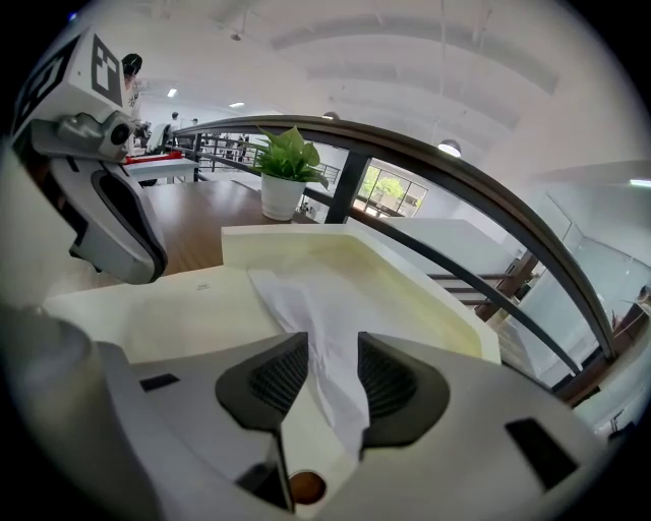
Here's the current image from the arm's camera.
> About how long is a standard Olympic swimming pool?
50 metres
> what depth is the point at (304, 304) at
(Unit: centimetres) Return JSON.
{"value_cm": 17.3}
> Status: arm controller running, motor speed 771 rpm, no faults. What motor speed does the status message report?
The status message reports a motor speed of 771 rpm.
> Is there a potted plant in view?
Yes, there is.
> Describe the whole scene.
A gripper with black fingers is holding something thin and white over a pale, shallow tray. Behind it are a brown tabletop with a leafy green plant and a dark railing. The space is bright, with white walls and ceiling, and a person can be seen in the background at the left.
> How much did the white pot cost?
I can't tell what the pot cost from a photo.
